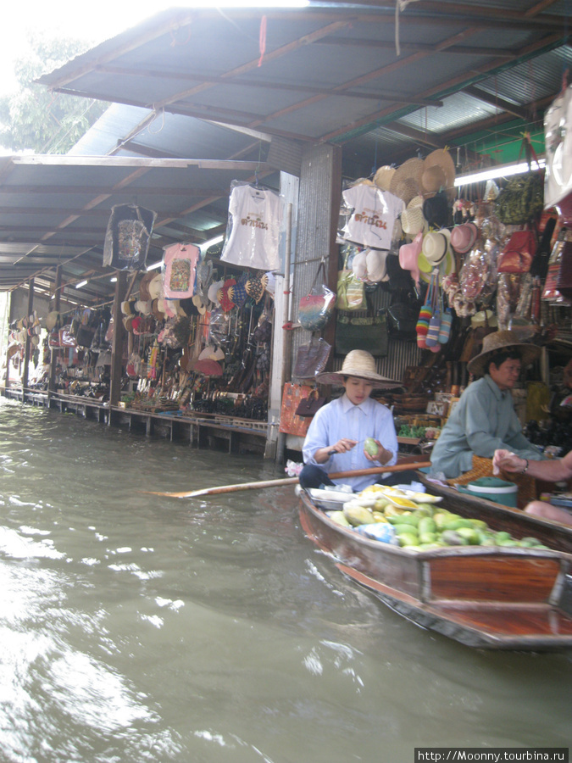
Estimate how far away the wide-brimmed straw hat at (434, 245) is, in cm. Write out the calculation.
Endpoints: (434, 230), (434, 266)
True size ≈ 34.5 cm
Size in the image = 266 − 230 = 36 px
Focal length ≈ 590 px
Distance = focal length × true size ÷ size in the image = 590 × 34.5 ÷ 36 = 565.4 cm
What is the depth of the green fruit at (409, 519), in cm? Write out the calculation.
Endpoints: (397, 516), (419, 521)
True size ≈ 12.3 cm
Size in the image = √((419 − 397)² + (521 − 516)²) = 23 px
Distance = focal length × true size ÷ size in the image = 590 × 12.3 ÷ 23 = 315.5 cm
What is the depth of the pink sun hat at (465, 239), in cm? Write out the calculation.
Endpoints: (464, 222), (464, 253)
True size ≈ 28.7 cm
Size in the image = 253 − 222 = 31 px
Distance = focal length × true size ÷ size in the image = 590 × 28.7 ÷ 31 = 546.2 cm
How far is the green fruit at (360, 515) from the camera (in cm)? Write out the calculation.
Endpoints: (344, 514), (372, 514)
True size ≈ 17.1 cm
Size in the image = 372 − 344 = 28 px
Distance = focal length × true size ÷ size in the image = 590 × 17.1 ÷ 28 = 360.3 cm
